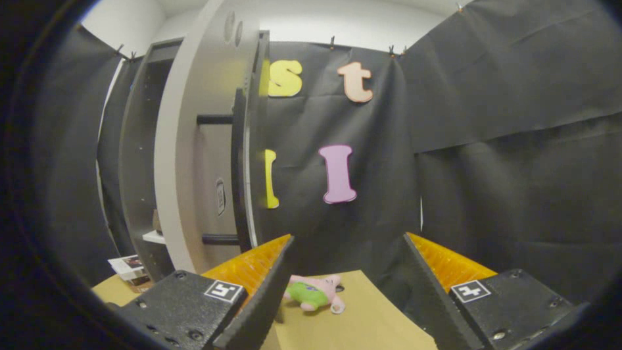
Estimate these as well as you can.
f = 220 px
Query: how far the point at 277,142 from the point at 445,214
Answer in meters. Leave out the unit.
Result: 0.917
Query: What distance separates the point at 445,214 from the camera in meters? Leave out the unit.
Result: 0.882
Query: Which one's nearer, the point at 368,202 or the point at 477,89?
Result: point at 477,89
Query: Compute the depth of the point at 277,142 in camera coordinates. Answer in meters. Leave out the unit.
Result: 1.042
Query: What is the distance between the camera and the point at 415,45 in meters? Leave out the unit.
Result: 0.914
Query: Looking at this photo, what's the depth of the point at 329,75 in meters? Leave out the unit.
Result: 1.061
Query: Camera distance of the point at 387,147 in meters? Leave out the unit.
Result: 1.096
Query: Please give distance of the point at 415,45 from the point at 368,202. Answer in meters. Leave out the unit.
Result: 1.075
